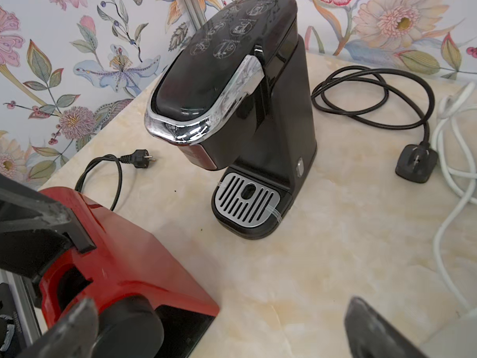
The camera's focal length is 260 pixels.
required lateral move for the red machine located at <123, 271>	left
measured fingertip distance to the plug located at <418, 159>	14.6 in
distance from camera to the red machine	8.4 in
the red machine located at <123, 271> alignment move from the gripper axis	left: 3.2 in and down: 3.1 in
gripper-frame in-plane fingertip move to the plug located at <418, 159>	right: 10.3 in and down: 2.4 in
